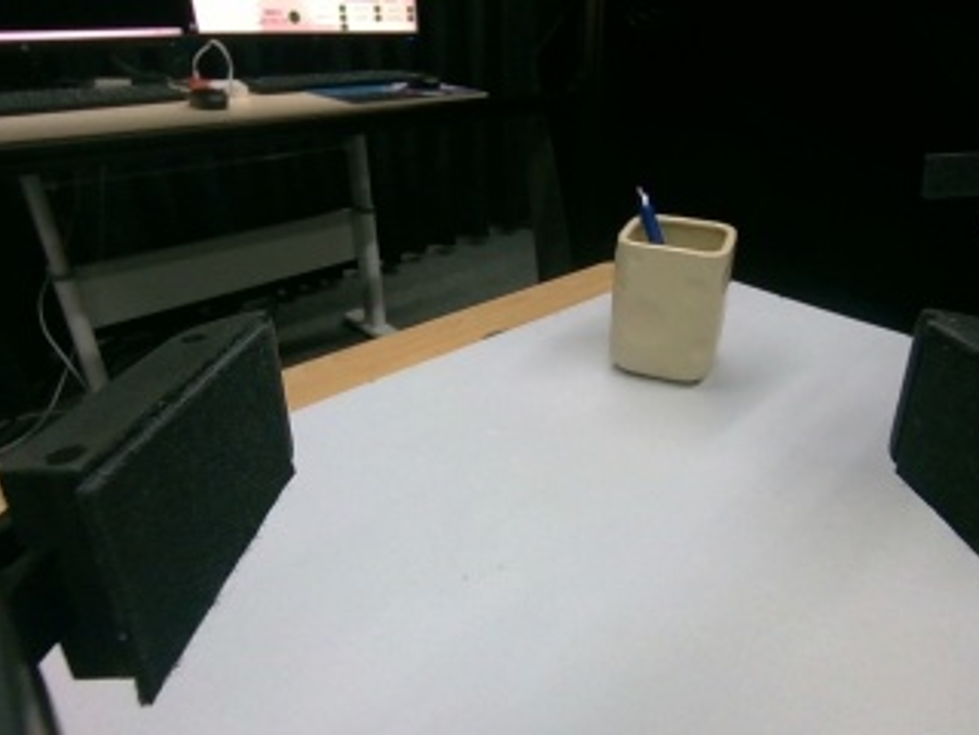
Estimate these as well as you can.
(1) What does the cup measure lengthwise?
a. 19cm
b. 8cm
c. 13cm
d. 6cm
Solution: c.
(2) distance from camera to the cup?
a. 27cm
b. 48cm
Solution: b.
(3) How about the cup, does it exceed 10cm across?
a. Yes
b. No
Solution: b.
